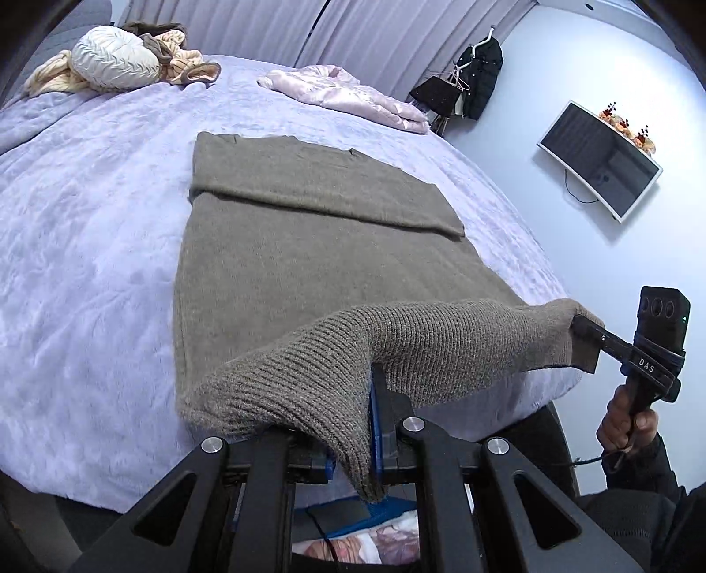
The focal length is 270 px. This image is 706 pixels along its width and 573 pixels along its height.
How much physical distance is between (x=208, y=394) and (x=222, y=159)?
31.6cm

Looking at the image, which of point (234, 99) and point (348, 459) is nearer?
point (348, 459)

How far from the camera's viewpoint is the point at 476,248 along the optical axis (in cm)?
44.0

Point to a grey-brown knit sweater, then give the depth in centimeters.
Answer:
(282,246), 24.5 centimeters

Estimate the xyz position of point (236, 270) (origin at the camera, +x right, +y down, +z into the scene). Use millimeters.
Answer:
(-96, -26, 206)

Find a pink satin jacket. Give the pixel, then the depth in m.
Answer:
(348,94), 0.692 m

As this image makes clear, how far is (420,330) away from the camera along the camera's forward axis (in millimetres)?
132

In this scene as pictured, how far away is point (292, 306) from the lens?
208 millimetres

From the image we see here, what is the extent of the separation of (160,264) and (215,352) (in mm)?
91

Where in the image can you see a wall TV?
(600,159)

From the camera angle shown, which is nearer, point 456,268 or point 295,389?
point 295,389

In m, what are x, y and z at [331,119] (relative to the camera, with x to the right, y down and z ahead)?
(-0.062, -0.468, 0.585)

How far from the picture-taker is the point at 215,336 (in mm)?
165

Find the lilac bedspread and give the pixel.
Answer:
(88,264)

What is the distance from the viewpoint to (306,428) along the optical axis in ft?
0.251

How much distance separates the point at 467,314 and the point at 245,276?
0.542ft

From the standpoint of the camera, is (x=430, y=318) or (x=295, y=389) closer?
(x=295, y=389)

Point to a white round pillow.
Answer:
[115,57]

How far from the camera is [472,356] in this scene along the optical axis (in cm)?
14.6

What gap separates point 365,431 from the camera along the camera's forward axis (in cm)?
8.3

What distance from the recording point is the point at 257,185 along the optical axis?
279mm

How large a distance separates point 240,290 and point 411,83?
223.3cm
